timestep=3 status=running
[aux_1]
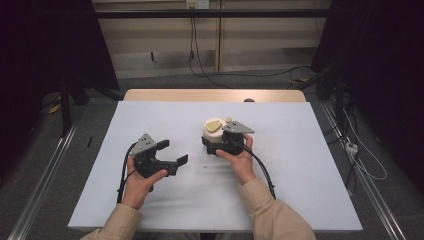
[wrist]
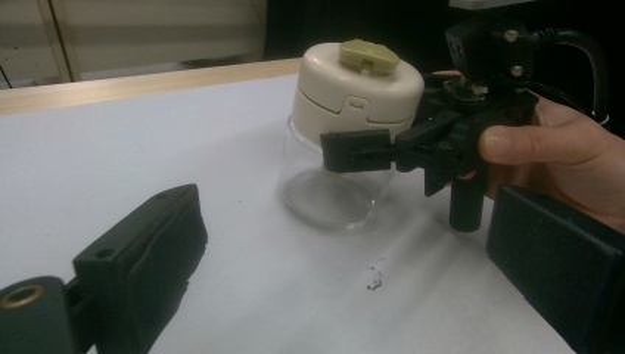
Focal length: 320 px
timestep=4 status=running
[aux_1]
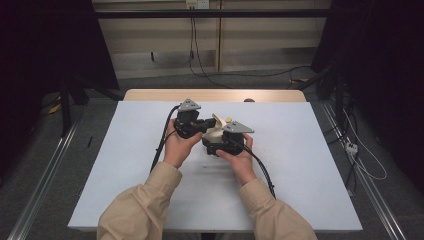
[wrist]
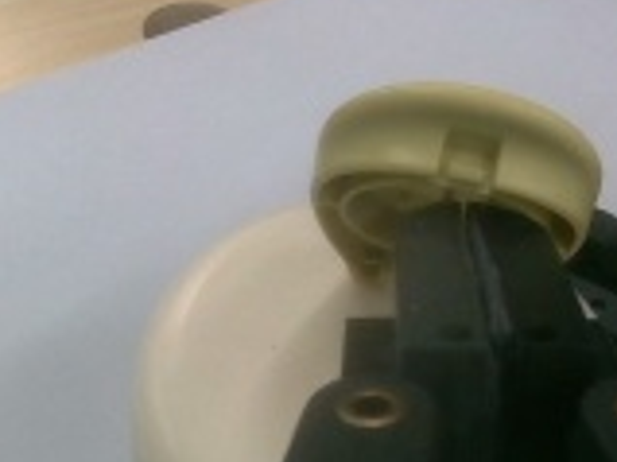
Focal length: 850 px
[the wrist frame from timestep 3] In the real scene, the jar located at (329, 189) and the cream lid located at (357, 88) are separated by seven centimetres, point to point.
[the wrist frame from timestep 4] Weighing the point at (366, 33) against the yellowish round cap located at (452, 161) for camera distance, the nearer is the yellowish round cap located at (452, 161).
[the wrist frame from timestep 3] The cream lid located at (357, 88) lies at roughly seventeen centimetres from the camera.
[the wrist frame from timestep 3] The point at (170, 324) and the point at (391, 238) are sixteen centimetres apart.
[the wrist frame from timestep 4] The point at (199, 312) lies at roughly thirteen centimetres from the camera.
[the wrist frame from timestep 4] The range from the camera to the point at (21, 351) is twenty-six centimetres.
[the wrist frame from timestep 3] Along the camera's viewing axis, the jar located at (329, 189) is twenty-two centimetres out.
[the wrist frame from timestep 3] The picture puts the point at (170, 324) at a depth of seventeen centimetres.
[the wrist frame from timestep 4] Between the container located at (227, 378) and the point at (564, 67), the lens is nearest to the container located at (227, 378).
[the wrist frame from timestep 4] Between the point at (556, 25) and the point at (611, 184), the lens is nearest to the point at (611, 184).
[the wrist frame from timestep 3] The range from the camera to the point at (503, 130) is seventeen centimetres.
